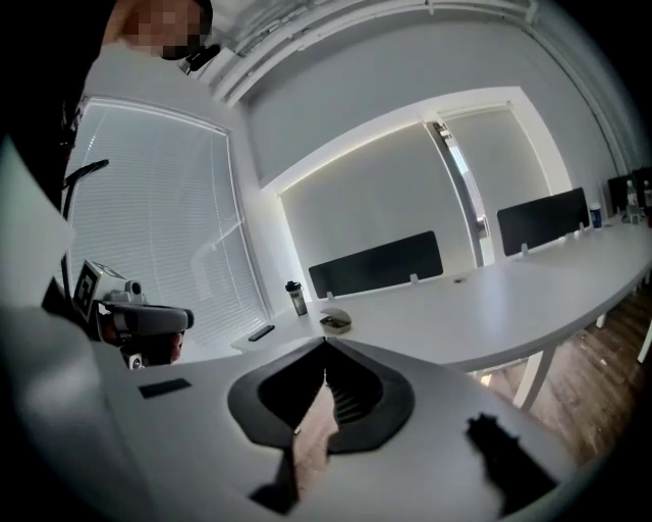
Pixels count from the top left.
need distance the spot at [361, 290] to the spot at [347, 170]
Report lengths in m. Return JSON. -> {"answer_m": 0.851}
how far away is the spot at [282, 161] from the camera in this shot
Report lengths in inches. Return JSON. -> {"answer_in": 42.7}
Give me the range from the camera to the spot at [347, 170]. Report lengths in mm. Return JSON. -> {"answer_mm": 1035}
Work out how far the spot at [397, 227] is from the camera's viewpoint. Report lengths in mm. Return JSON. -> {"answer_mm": 947}
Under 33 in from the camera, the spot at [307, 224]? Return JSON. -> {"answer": false}
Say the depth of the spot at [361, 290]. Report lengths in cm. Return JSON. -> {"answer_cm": 91.5}
